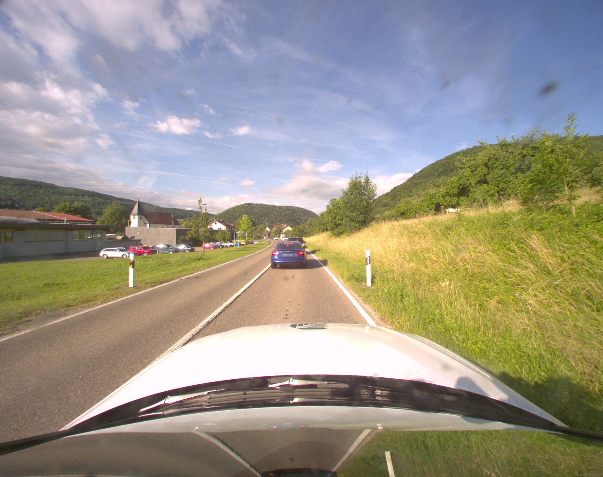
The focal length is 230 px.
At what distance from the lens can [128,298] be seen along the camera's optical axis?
5827mm

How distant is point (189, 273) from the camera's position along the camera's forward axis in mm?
10066

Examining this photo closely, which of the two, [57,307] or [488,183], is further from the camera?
[488,183]

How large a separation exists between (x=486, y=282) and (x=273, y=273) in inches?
290

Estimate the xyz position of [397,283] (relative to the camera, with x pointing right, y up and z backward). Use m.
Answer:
(2.25, -1.12, -5.52)

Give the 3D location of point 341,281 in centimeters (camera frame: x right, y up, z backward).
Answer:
(124, -154, -787)

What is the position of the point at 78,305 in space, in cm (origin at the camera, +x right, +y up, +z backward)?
(-546, -163, -543)

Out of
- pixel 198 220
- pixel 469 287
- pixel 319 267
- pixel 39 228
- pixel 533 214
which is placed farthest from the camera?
pixel 39 228

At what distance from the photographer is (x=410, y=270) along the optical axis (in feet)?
24.4

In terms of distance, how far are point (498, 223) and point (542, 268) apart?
461cm

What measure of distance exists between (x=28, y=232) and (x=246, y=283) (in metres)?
45.3

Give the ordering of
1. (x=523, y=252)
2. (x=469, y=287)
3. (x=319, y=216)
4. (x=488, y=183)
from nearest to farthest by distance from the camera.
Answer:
(x=469, y=287), (x=523, y=252), (x=488, y=183), (x=319, y=216)

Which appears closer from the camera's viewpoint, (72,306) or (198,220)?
(72,306)

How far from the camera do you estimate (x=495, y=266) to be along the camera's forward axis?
17.1ft

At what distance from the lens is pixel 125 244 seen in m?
49.3

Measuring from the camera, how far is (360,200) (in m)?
27.5

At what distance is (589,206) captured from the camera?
6.32 meters

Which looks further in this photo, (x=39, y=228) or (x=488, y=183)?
(x=39, y=228)

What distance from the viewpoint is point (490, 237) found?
7.83 m

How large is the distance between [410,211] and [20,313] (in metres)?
50.9

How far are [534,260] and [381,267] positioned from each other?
409 cm

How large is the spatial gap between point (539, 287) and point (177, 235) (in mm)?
69176

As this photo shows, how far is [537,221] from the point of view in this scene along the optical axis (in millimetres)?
7314
